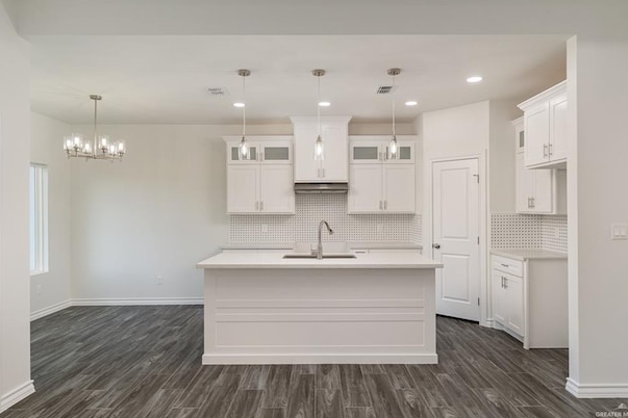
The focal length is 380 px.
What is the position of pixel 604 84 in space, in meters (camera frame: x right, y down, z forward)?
(2.24, -0.96, 2.90)

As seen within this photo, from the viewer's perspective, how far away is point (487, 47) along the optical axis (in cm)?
315

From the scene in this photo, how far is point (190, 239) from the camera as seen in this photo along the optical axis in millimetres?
6005

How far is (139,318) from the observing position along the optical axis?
17.0 feet

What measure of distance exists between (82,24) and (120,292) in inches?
166

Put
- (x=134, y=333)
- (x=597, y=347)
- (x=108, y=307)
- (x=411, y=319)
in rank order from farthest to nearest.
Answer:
(x=108, y=307) > (x=134, y=333) > (x=411, y=319) > (x=597, y=347)

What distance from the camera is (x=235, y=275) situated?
3.58 metres

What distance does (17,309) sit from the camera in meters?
2.91

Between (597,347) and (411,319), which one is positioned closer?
(597,347)

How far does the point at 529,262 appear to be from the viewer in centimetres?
385

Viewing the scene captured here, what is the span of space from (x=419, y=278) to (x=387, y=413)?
1265 mm

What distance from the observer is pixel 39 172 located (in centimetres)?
554

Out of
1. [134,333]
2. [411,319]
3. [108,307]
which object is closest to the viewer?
[411,319]

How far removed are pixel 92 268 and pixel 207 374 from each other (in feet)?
12.0

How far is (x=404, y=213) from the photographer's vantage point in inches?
225

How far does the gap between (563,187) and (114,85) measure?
4943 millimetres

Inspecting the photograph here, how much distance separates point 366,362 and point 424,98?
3129mm

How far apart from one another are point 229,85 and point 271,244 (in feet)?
8.48

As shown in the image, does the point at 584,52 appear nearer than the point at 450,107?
Yes

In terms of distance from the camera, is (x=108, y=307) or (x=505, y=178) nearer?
(x=505, y=178)

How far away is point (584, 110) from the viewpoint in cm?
289

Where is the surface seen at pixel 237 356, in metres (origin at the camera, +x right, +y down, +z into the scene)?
(-0.70, 1.37, 3.58)

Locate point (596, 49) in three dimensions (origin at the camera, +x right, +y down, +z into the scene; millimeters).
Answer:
(2184, -1236, 2905)
